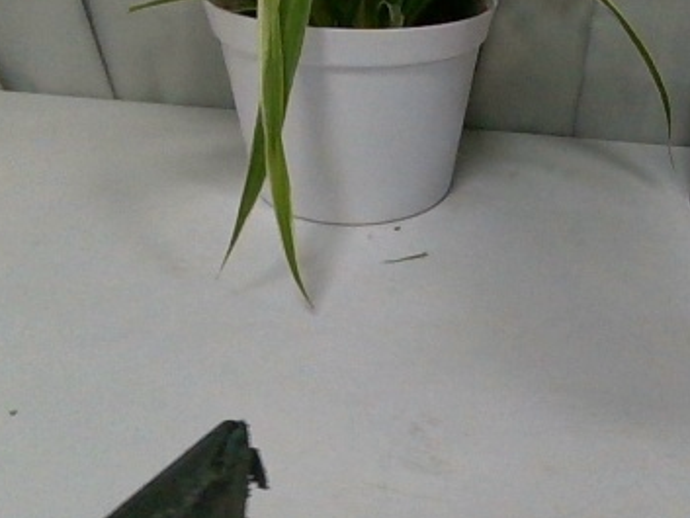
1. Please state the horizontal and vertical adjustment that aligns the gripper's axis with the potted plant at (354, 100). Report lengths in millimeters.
59 millimeters to the left / 55 millimeters down.
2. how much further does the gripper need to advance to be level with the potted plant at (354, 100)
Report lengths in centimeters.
Approximately 36.9 centimeters.
